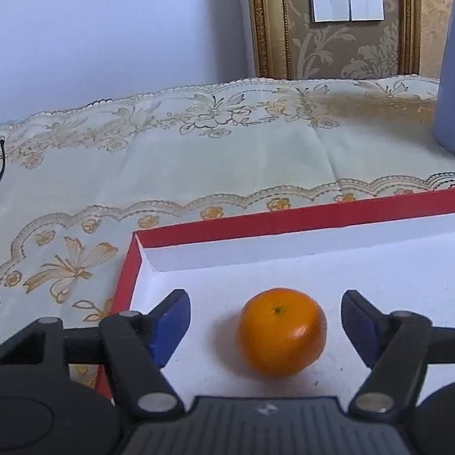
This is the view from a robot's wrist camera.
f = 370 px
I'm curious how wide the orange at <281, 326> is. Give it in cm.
approx. 4.1 centimeters
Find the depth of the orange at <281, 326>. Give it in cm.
approx. 16.0 centimeters
